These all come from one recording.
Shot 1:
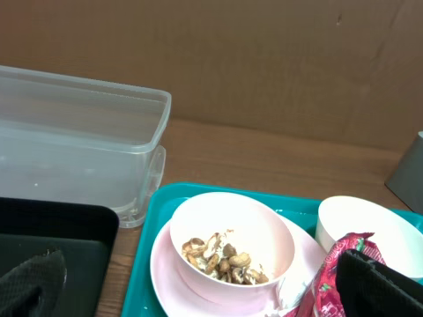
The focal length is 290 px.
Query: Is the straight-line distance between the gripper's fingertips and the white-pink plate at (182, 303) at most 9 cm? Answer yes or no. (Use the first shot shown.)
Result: No
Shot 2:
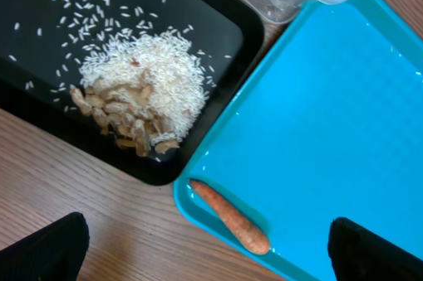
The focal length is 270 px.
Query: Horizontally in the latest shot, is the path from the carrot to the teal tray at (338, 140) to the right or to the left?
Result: right
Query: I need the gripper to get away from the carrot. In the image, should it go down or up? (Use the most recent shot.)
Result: up
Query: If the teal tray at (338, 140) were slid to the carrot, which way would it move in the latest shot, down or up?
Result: down
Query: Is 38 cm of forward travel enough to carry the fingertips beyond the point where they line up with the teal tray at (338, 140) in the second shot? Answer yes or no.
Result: Yes
